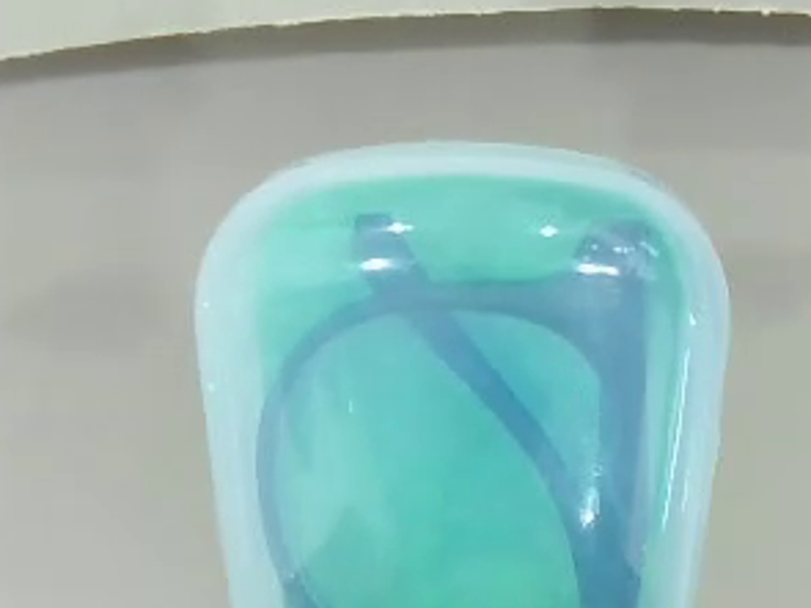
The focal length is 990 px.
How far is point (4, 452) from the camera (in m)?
0.29
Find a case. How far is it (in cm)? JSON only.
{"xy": [452, 386], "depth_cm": 10.7}
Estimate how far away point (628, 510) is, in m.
0.11
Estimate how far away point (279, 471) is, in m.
0.11
